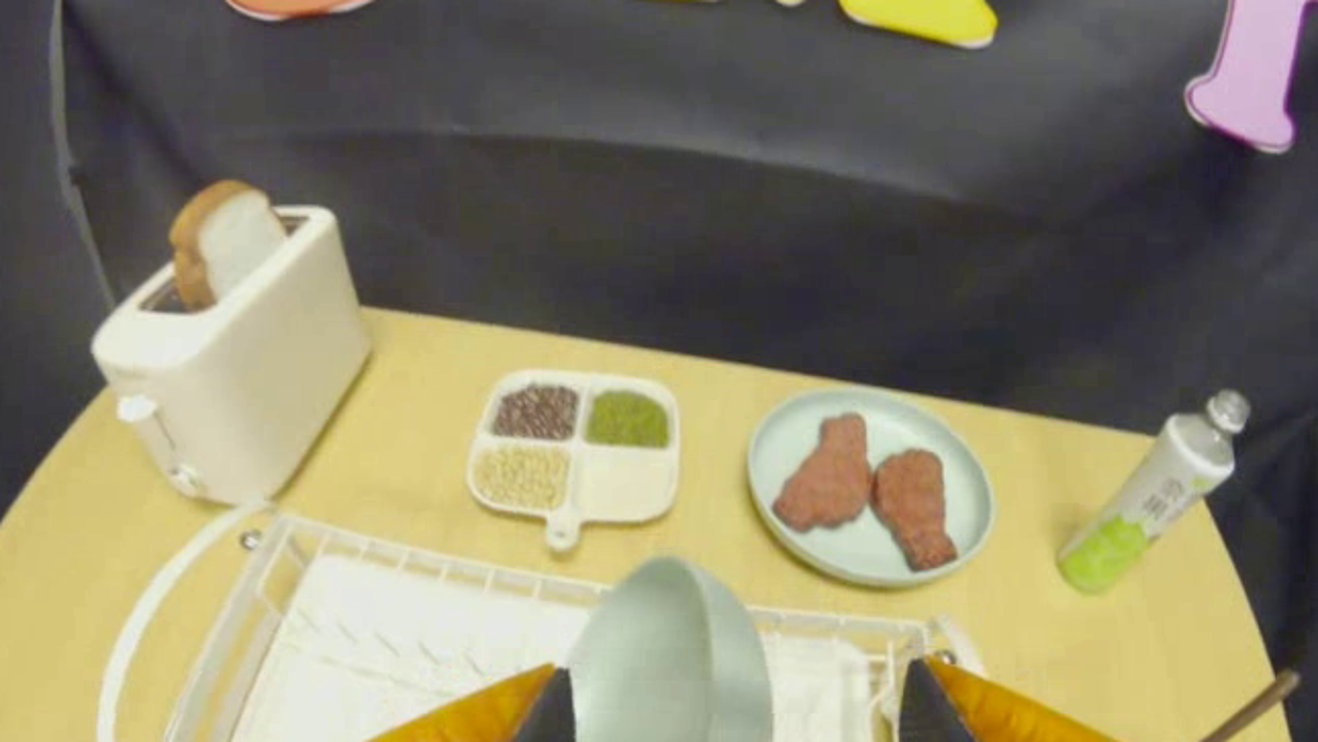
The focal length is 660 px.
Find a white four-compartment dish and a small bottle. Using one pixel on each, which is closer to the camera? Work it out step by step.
White four-compartment dish: at (616, 491), depth ~ 46.5 cm
Small bottle: at (1180, 471), depth ~ 37.0 cm
Depths: 37.0 < 46.5
Answer: small bottle
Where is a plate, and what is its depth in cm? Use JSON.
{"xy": [853, 552], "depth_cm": 46.1}
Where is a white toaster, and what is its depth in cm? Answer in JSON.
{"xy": [225, 375], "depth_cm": 31.6}
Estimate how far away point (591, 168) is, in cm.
57.8
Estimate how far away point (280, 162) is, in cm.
53.4
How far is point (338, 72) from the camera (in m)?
0.465
